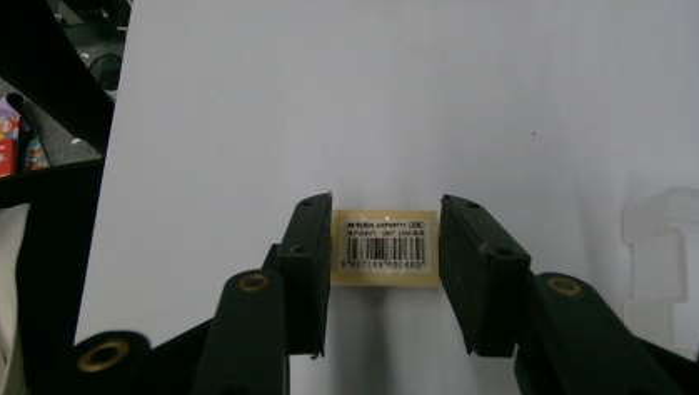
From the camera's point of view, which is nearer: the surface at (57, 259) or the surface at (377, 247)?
the surface at (377, 247)
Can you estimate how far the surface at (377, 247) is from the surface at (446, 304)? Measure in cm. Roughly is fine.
4 centimeters
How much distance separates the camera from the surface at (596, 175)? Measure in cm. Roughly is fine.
12 centimeters
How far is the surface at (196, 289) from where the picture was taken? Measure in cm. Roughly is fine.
12 centimeters
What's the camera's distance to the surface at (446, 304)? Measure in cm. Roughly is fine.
11 centimeters
